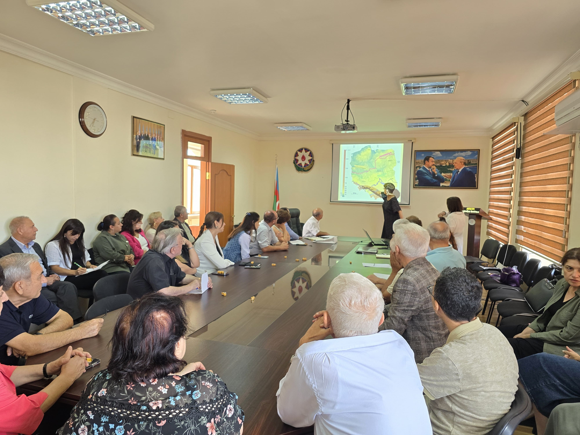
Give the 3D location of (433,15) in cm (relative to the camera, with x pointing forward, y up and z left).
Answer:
(285, 156, -111)

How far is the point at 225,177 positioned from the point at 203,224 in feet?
11.4

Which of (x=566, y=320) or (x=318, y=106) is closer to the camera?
(x=566, y=320)

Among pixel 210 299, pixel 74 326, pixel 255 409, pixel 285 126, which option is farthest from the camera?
pixel 285 126

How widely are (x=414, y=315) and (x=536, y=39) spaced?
2932 millimetres

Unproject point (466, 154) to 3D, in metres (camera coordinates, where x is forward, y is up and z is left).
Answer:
(8.29, 1.41, -3.99)

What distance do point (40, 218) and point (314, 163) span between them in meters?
6.48

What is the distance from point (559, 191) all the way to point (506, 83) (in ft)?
4.91

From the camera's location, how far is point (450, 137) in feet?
27.5

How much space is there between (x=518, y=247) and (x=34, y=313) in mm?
6087

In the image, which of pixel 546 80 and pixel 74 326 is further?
pixel 546 80

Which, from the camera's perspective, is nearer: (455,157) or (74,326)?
(74,326)

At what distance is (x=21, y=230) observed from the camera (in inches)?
147

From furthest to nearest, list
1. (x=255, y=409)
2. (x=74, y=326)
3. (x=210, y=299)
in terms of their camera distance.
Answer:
1. (x=210, y=299)
2. (x=74, y=326)
3. (x=255, y=409)

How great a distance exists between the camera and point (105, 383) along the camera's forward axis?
3.55 feet

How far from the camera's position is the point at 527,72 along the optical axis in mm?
4176

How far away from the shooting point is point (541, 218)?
4.74m

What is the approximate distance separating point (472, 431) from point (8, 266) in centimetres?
223

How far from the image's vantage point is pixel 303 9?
2789 mm

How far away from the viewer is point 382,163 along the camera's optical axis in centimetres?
888

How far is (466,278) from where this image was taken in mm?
1585

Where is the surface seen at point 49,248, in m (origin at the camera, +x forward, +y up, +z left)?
(4.07, -0.34, 2.66)

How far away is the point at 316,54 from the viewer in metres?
3.74
